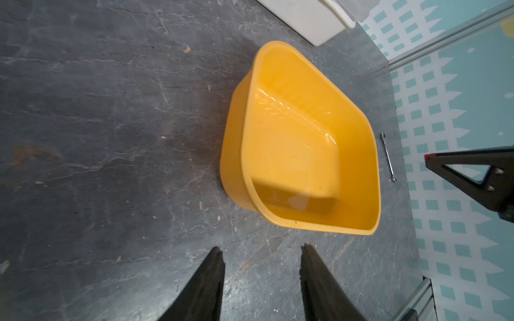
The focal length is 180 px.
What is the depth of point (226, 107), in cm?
20.1
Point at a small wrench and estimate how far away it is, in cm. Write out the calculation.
Position in the image: (382, 135)
Edges: (381, 132), (394, 182)
Span in pixels = sqrt((394 - 381)^2 + (182 - 132)^2) = 52 px
Actual span: about 13.6 cm
Depth = focal length * actual span / span in pixels = 180 * 13.6 / 52 = 47.1 cm
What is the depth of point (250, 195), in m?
0.125
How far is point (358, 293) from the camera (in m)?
0.307
